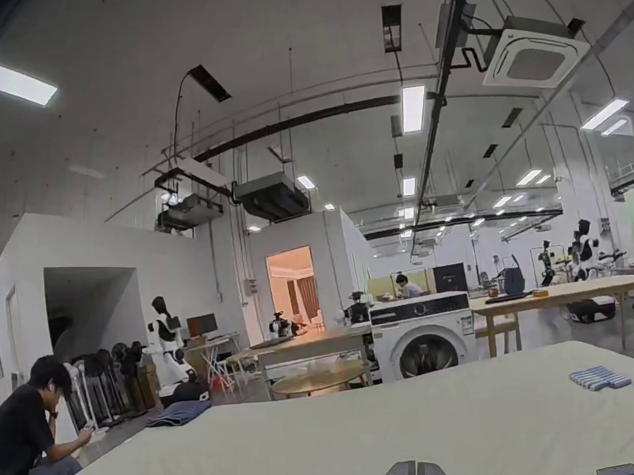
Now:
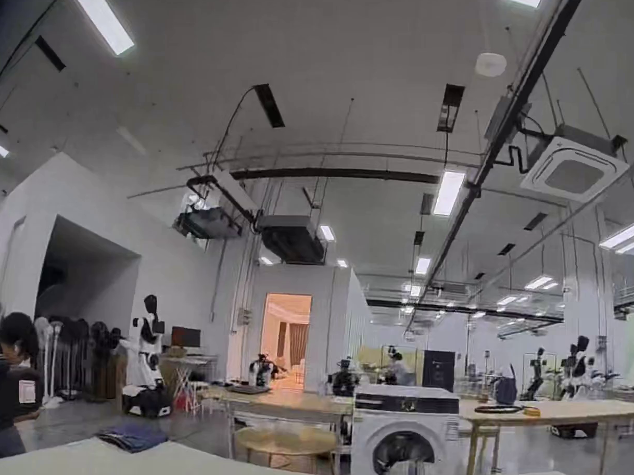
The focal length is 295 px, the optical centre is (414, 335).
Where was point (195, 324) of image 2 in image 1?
[207, 310]
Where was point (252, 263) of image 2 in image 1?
[242, 234]
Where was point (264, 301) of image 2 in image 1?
[264, 266]
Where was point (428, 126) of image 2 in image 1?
[375, 51]
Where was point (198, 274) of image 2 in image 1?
[194, 263]
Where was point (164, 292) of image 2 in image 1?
[168, 291]
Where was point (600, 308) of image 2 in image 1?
[597, 192]
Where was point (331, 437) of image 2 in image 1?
[360, 364]
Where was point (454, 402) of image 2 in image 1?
[464, 298]
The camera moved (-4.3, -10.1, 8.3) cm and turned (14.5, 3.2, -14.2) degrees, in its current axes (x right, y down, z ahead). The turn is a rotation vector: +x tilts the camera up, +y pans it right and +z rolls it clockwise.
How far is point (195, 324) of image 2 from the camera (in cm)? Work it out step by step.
In image 1: (207, 310)
Lens distortion: too large to triangulate
Estimated depth ~ 510.6 cm
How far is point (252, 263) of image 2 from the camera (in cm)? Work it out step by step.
In image 1: (242, 234)
Lens distortion: too large to triangulate
Estimated depth ~ 608.7 cm
